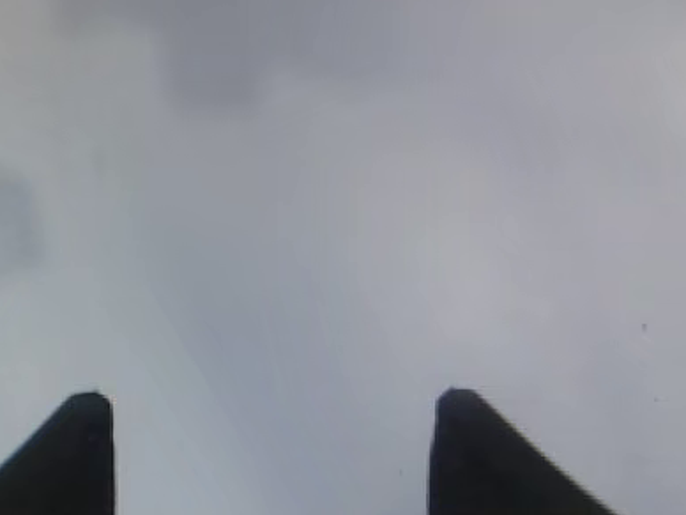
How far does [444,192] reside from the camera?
0.253 metres

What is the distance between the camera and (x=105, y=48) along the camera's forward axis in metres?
0.225

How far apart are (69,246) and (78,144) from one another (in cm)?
2.8

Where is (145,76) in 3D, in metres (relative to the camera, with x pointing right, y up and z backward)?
(-0.053, 0.049, -0.229)

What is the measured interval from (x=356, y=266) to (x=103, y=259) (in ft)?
0.233

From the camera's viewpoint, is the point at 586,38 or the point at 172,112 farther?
the point at 586,38

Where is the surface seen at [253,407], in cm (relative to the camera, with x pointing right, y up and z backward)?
(-2.5, -4.3, -24.7)

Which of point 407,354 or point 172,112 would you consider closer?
point 172,112

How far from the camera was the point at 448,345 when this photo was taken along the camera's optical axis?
26.0cm

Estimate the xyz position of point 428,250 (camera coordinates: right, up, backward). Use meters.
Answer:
(0.025, 0.002, -0.254)

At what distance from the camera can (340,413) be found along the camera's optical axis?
254 mm

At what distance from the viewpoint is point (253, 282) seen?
0.243 m

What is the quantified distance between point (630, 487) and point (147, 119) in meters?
0.183

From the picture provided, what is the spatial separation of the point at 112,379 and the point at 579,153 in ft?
0.489

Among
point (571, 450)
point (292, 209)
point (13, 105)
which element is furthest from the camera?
point (571, 450)

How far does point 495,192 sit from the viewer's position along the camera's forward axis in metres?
0.257

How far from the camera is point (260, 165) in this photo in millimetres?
239

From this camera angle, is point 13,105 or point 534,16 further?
point 534,16

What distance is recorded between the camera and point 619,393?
0.276m

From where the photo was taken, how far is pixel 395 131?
0.247m

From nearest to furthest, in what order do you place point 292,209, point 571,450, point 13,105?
point 13,105 < point 292,209 < point 571,450

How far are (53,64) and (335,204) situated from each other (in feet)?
0.280

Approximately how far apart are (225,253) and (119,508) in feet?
0.252
